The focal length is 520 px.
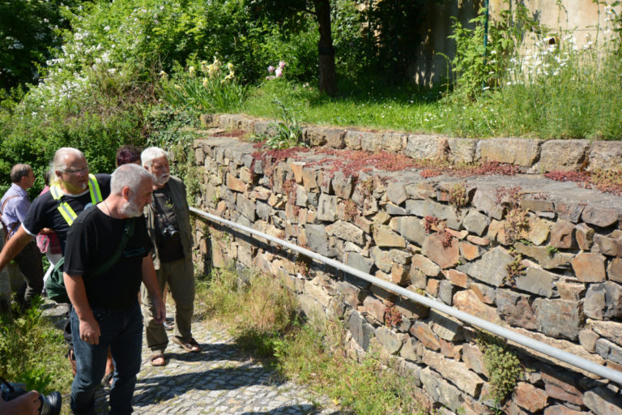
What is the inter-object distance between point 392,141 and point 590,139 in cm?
170

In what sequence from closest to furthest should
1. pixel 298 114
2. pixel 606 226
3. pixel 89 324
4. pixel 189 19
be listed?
pixel 606 226 < pixel 89 324 < pixel 298 114 < pixel 189 19

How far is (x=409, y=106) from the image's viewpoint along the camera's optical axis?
6.36 m

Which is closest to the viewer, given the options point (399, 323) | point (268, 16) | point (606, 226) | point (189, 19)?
point (606, 226)

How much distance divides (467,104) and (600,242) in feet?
9.84

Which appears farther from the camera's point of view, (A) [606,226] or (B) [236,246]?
(B) [236,246]

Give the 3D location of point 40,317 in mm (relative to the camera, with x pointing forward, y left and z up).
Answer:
(5422, 2791, -1134)

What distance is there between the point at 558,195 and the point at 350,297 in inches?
83.1

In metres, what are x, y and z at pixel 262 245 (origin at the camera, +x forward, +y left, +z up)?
(6.06, 0.56, -0.43)

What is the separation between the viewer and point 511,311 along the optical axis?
10.3 ft

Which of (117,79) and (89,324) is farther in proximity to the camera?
(117,79)

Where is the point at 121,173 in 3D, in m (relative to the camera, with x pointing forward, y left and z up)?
(3.23, 1.16, 0.21)

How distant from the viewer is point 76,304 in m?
3.13

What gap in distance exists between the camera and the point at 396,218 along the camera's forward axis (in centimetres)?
400

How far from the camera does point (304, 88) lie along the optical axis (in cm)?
873

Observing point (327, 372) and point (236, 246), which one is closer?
point (327, 372)

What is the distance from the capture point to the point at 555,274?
293 cm

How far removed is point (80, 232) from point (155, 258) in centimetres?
171

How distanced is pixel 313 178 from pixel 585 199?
2.53 metres

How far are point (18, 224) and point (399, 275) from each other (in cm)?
410

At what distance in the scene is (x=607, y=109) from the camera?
3.55 meters

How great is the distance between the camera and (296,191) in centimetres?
527

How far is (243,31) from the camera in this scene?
35.4 ft
